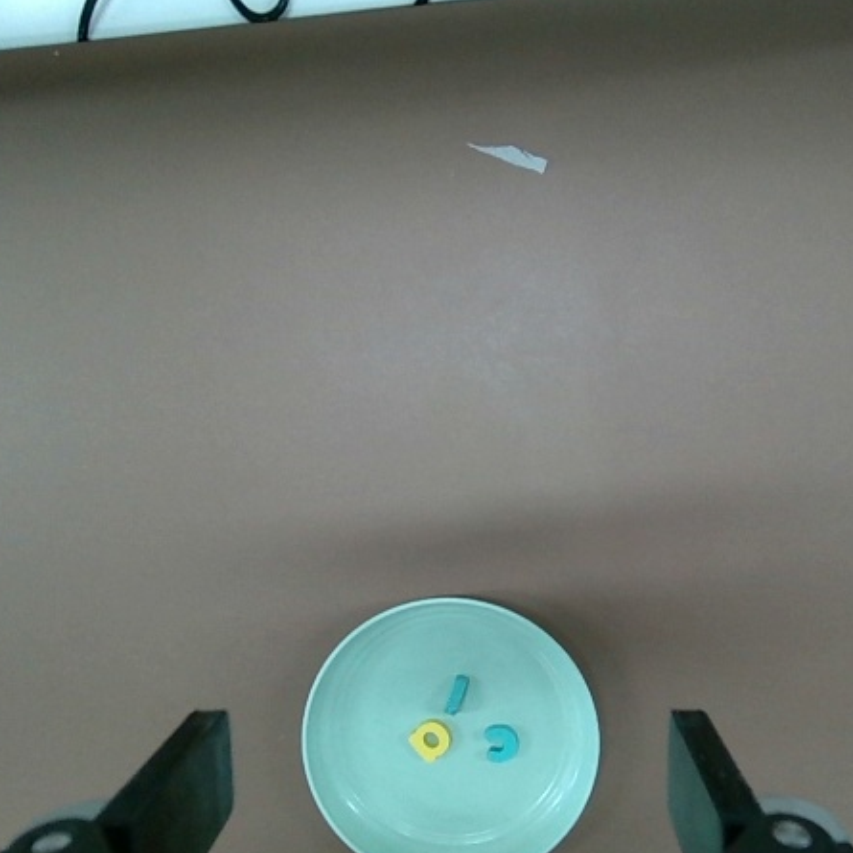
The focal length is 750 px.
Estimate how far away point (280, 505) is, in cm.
51.3
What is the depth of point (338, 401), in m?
0.509
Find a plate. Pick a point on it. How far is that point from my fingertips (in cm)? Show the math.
Where the fingertips would meet: at (452, 726), depth ≈ 16.4 cm
Plate: at (461, 819), depth ≈ 51.4 cm
Ahead = object depth - fingertip depth = 51.4 - 16.4 = 35.0 cm
Right of the fingertips ≈ -1.6 cm
Down from the fingertips ≈ 19.8 cm
Straight-line distance = √(ahead² + right² + down²) = √(35.0² + (-1.6)² + 19.8²) = 40.2 cm
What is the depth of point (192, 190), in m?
0.504
